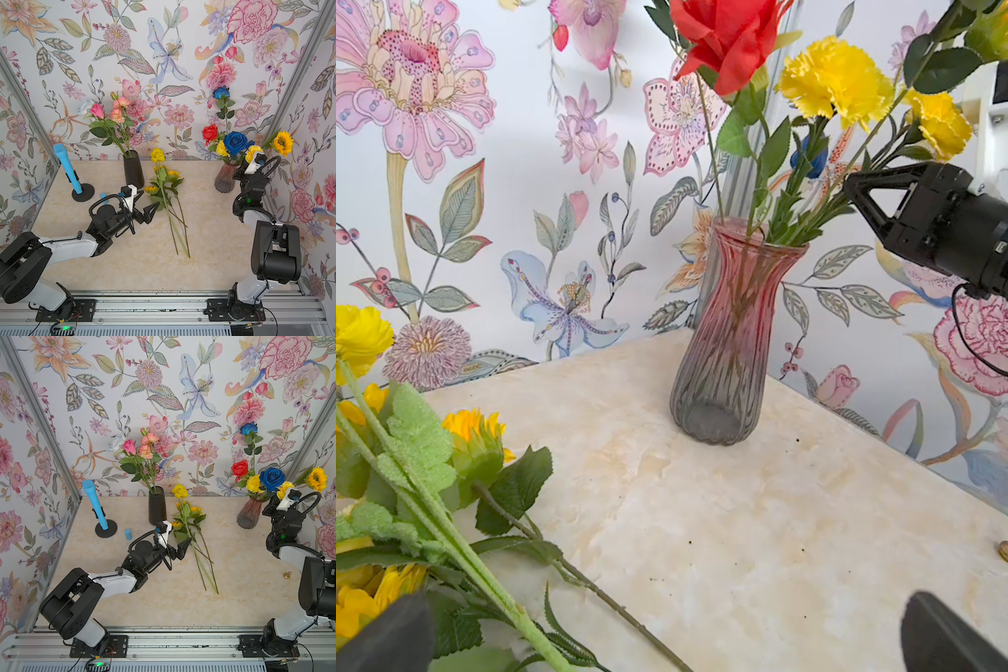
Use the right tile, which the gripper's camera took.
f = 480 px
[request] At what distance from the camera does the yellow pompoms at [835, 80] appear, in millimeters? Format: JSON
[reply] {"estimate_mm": 319}
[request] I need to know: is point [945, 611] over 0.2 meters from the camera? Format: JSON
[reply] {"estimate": false}
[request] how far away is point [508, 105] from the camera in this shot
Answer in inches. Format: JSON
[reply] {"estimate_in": 18.9}
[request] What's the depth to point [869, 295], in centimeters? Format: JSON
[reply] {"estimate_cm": 67.7}
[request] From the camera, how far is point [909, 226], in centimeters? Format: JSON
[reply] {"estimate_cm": 36.0}
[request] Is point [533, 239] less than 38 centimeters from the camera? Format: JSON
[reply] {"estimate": false}
